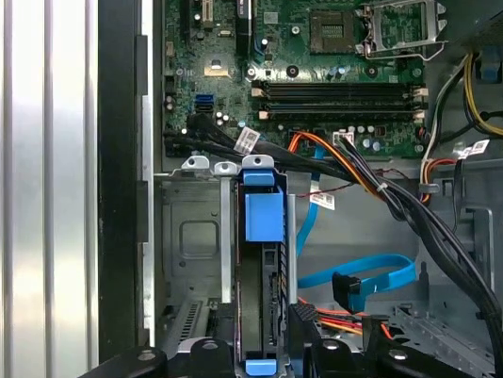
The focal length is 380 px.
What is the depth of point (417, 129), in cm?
34.8
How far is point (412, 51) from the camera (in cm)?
34.1
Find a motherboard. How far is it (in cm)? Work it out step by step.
Pixel: (274, 47)
Edge pixels: (165, 52), (416, 52)
Span in the image = 416 − 165 = 251 px
Real span ≈ 23.1 cm
Distance = focal length × real span / span in the image = 380 × 23.1 / 251 = 35.0 cm
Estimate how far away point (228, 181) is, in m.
0.21
